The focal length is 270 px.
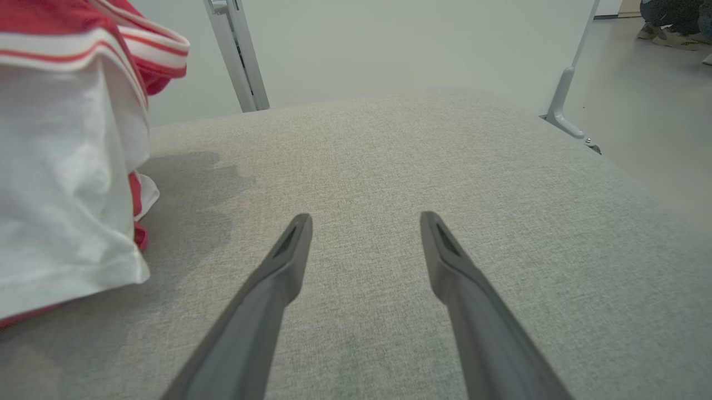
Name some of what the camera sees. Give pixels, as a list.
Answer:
- garment (67,167)

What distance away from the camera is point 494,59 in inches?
30.94

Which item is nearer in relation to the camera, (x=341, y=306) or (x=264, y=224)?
(x=341, y=306)

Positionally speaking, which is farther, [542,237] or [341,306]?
[542,237]

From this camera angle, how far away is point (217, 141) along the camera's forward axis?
32.2cm

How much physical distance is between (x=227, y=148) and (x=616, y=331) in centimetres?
35.8

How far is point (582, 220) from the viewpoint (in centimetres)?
20.7

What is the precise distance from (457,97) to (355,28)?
1.335 feet

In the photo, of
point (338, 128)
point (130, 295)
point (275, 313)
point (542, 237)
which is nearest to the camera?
point (275, 313)

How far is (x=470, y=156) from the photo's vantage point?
27.4 cm

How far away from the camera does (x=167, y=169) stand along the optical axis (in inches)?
11.00

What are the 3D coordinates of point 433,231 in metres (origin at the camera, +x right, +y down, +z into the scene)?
(0.026, 0.011, 0.091)

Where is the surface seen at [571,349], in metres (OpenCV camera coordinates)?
(0.117, 0.081, 0.143)

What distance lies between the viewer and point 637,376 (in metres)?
0.132

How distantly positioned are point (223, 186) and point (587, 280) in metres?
0.290

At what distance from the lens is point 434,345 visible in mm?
149

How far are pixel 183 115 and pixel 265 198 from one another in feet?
2.058

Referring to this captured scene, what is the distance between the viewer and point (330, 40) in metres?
0.670
